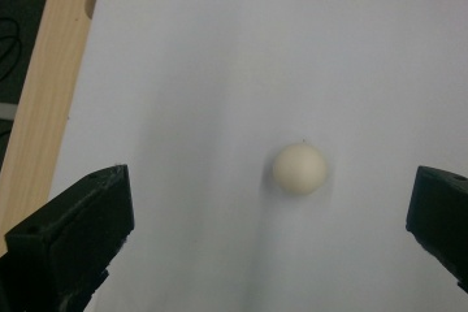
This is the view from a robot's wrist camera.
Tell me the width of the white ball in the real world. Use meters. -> 0.037 meters
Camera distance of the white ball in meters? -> 0.202 meters
